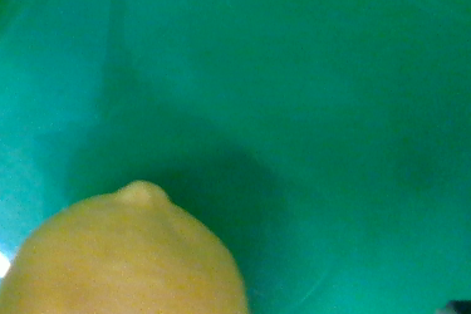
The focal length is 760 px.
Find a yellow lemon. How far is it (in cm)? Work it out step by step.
Pixel: (122, 266)
Opposite edges: (15, 259), (232, 259)
Size in pixels = 232 - 15 = 217 px
Real size ≈ 4.4 cm
Depth = focal length × real size / size in pixels = 760 × 4.4 / 217 = 15.4 cm
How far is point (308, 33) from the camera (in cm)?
18.1
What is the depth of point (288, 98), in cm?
18.3
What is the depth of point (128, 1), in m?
0.184
